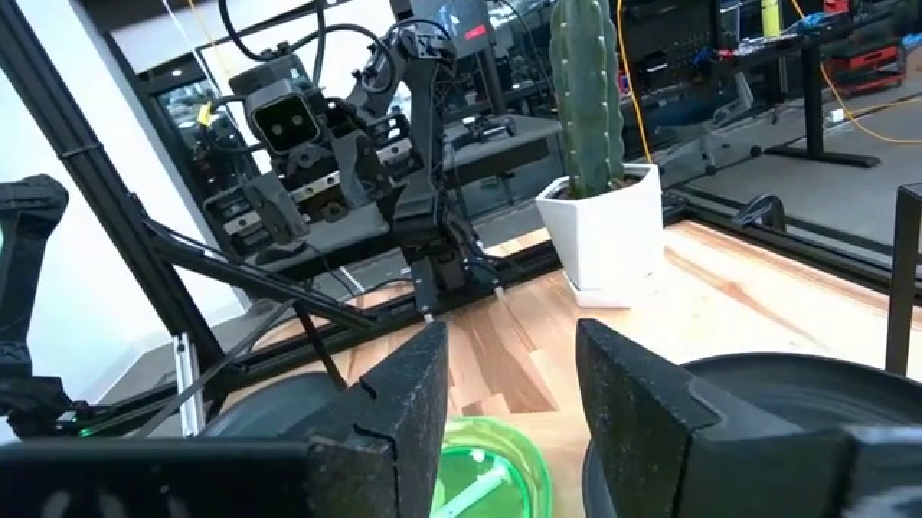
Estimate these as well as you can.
Q: To drop the black plate at (x=824, y=393) out of the shot soonest, which way should the camera pan, right or left?
A: left
Q: Poking the black plate at (x=824, y=393) so it moves toward the image's vertical centre line: right or left side?
A: right
